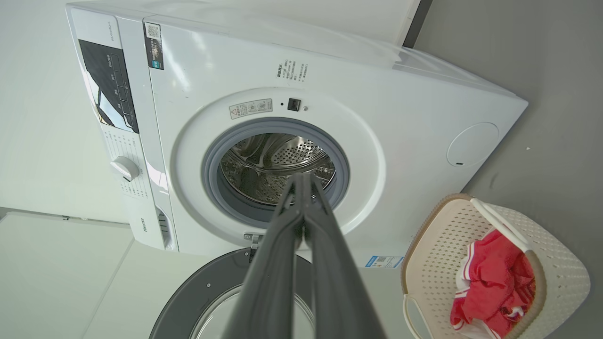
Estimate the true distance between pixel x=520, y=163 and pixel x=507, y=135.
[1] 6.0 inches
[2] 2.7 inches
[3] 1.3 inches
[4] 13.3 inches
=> [2] 2.7 inches
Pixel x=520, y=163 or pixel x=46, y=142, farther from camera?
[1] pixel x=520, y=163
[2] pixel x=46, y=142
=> [2] pixel x=46, y=142
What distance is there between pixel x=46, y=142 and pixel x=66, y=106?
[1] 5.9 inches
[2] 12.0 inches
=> [2] 12.0 inches
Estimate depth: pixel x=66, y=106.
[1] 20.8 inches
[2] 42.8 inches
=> [2] 42.8 inches
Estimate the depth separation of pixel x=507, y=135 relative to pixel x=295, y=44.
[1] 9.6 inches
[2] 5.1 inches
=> [2] 5.1 inches
